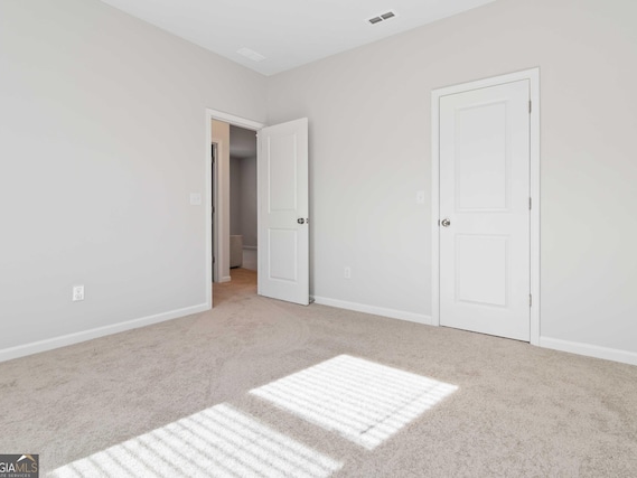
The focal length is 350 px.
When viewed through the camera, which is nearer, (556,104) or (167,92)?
(556,104)

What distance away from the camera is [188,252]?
145 inches

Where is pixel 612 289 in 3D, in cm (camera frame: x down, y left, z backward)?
(36, -208, -240)

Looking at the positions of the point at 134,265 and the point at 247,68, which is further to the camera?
the point at 247,68

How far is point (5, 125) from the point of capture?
2.47 meters

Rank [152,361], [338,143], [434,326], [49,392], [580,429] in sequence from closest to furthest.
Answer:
[580,429] → [49,392] → [152,361] → [434,326] → [338,143]

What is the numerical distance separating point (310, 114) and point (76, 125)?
7.68 feet

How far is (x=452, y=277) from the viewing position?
3.14 m

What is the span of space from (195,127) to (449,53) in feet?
8.54

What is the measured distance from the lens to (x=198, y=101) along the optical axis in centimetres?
372

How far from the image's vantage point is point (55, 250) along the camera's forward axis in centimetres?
272

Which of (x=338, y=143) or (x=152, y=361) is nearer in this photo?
(x=152, y=361)

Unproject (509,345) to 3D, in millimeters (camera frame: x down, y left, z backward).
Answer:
(837, -1509, -2698)

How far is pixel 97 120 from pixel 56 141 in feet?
1.24

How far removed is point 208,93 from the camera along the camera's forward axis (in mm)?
3821

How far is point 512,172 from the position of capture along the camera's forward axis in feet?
9.17

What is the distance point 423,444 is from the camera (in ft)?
4.86

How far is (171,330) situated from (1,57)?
2354 millimetres

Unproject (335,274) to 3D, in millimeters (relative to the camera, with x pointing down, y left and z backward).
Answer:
(412, -197, -3979)

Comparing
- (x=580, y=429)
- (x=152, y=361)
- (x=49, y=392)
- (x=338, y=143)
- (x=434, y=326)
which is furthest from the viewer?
(x=338, y=143)

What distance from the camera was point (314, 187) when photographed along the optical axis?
4.15 meters

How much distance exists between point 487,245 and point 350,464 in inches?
87.6

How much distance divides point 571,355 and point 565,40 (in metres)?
2.32
